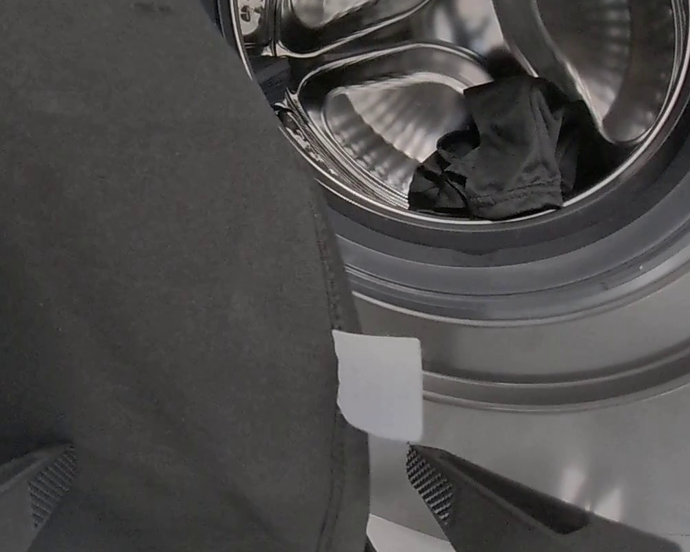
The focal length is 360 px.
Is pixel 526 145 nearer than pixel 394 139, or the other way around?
pixel 526 145

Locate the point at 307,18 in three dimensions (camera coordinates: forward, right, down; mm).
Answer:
(416, -29, -346)

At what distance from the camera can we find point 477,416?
0.746ft

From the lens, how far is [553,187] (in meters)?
0.217

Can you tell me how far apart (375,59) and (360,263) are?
0.321 metres

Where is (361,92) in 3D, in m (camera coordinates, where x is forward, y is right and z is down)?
(0.450, 0.032, -0.241)

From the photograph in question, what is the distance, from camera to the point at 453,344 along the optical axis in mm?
214

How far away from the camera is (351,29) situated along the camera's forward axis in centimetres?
39.8

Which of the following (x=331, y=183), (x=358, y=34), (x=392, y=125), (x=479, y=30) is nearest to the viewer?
(x=331, y=183)

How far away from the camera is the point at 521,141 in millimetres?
232

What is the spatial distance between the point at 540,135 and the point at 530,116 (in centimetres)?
1.8

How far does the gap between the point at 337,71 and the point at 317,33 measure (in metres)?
0.059

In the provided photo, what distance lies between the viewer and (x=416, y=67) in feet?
1.292

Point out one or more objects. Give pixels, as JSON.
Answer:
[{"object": "white tag", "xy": [379, 386]}]

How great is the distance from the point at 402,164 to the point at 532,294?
0.334m

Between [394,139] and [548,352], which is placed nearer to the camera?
[548,352]

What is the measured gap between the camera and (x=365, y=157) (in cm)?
49.3

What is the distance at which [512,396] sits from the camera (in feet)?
0.692
